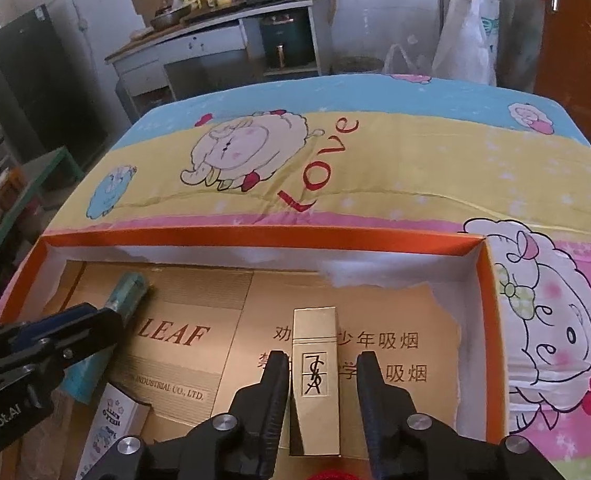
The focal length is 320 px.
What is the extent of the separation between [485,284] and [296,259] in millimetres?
85

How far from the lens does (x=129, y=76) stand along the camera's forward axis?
4.971ft

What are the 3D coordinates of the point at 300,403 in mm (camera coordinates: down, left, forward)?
(57, -1, 102)

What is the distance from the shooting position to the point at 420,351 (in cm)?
11.9

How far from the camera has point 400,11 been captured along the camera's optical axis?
4.463ft

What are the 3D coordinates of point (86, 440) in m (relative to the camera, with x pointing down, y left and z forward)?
(0.100, 0.115, 0.119)

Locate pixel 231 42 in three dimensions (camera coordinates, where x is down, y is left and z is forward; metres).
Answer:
(-0.946, 0.322, 1.302)

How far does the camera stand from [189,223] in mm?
210

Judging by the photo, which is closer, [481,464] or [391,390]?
[481,464]

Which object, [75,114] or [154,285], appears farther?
[75,114]

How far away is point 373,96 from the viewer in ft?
0.92

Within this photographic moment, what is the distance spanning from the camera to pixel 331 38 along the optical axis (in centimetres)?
153.3

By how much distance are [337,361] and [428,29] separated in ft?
6.23

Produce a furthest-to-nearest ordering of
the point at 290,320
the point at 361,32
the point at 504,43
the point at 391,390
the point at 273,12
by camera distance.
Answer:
the point at 361,32 → the point at 273,12 → the point at 504,43 → the point at 290,320 → the point at 391,390

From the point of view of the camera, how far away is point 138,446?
5.9cm

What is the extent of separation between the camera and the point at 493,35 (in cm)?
87.0

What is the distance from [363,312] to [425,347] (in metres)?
0.03

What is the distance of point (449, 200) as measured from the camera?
0.18m

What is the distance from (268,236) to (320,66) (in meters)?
1.49

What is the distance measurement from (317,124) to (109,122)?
281.7 centimetres

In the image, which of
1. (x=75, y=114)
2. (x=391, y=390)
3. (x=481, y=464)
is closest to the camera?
(x=481, y=464)

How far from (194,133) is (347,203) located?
19.1 centimetres

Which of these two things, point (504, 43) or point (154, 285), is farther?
point (504, 43)
